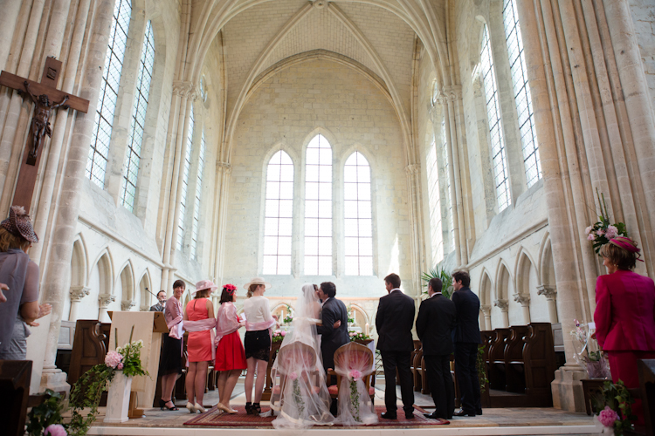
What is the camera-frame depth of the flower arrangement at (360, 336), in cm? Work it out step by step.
Opposite edges: (349, 336), (372, 339)
Real size across the view ~ 39.6 cm
Size in the image = sqrt((372 - 349)**2 + (339 - 336)**2) = 23 px
Focal length ~ 470 px
Depth = focal length * real size / size in the image = 470 * 39.6 / 23 = 809.2 cm
